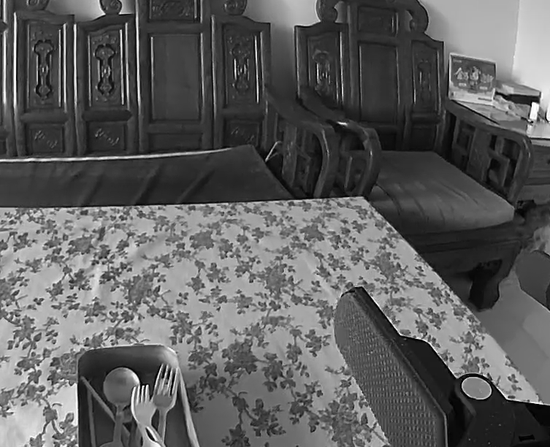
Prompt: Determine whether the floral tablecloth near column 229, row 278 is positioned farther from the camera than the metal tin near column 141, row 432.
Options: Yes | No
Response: Yes

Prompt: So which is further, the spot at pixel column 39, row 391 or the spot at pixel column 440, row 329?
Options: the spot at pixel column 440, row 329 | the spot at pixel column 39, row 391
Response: the spot at pixel column 440, row 329

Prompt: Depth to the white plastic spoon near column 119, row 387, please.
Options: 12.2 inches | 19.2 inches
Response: 19.2 inches

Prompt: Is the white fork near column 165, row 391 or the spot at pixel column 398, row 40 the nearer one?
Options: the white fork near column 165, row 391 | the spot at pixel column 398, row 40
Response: the white fork near column 165, row 391

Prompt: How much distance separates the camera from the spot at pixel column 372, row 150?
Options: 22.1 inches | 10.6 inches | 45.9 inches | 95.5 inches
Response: 45.9 inches

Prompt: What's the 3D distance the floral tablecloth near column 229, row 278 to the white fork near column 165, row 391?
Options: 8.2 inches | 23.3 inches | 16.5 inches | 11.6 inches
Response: 11.6 inches

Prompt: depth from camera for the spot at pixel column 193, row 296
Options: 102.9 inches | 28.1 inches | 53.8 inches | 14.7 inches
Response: 28.1 inches

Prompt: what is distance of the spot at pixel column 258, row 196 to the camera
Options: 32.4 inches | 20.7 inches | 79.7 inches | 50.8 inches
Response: 50.8 inches

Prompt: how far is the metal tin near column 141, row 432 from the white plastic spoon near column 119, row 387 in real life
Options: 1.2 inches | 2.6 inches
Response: 2.6 inches

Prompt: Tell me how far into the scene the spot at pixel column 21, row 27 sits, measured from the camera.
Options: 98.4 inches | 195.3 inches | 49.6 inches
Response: 49.6 inches

